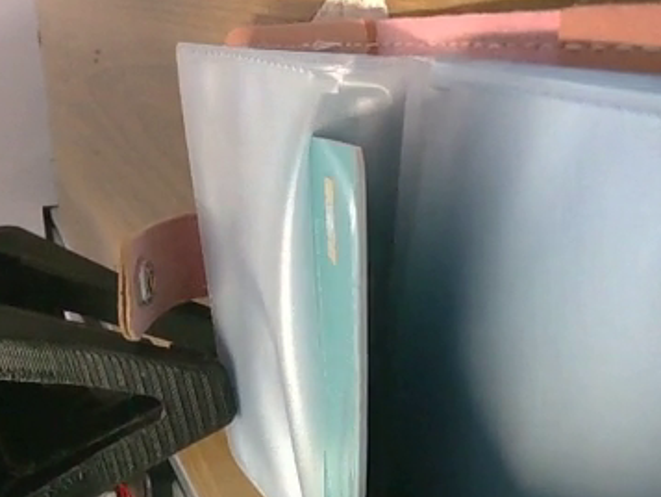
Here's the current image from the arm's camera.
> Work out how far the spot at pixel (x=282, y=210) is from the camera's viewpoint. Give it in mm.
Estimated at 113 millimetres.
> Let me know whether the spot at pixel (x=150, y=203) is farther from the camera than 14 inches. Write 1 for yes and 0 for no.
0
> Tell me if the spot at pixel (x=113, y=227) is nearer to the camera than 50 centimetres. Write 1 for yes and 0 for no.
1
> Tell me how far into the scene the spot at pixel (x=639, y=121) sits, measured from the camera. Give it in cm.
It's roughly 6.4 centimetres from the lens.
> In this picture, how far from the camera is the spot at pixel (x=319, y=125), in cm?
9.9 centimetres from the camera.
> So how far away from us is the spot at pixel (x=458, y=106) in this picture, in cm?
Looks like 8.5 centimetres.
